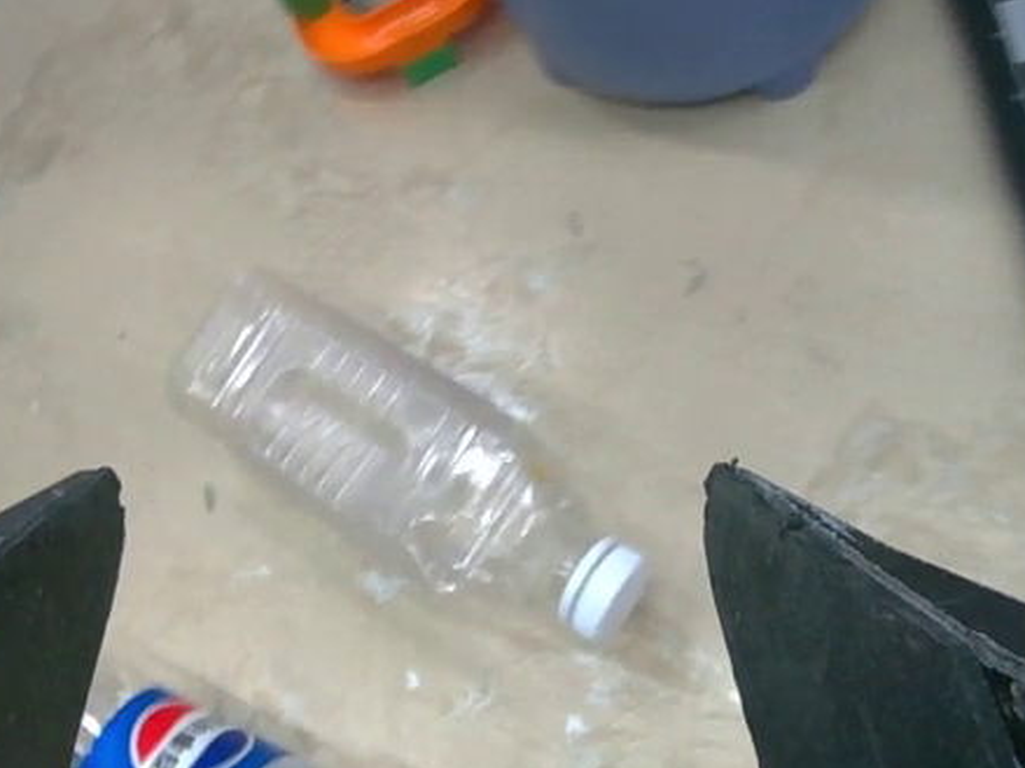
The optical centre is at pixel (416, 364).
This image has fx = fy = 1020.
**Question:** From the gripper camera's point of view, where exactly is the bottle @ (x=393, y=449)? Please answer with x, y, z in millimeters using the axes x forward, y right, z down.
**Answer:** (422, -9, 35)

